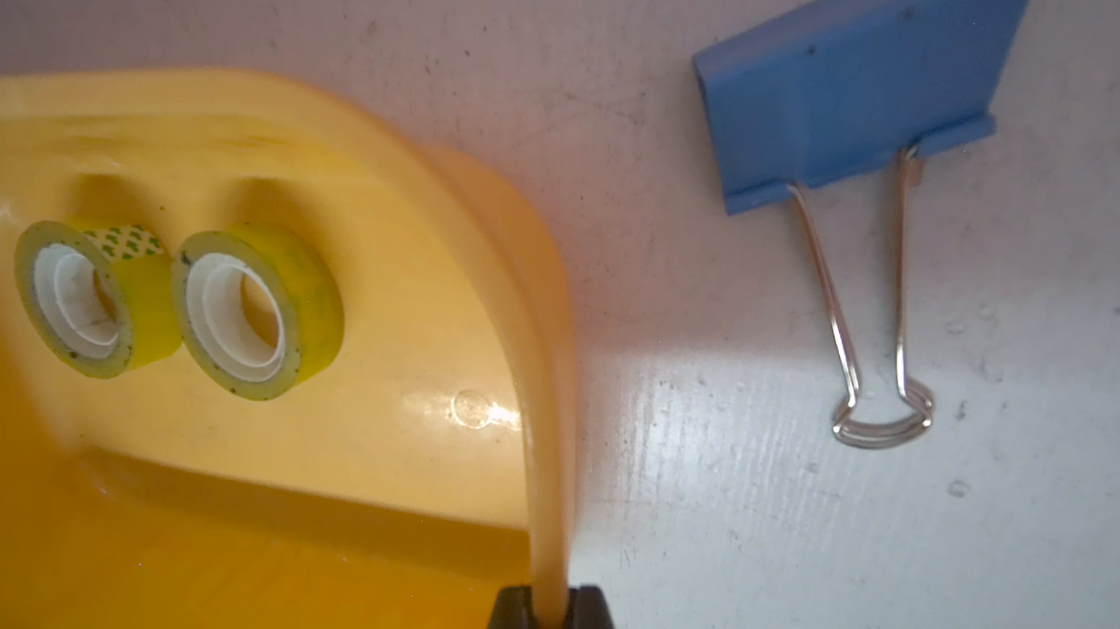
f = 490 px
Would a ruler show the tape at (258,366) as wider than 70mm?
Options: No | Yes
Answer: No
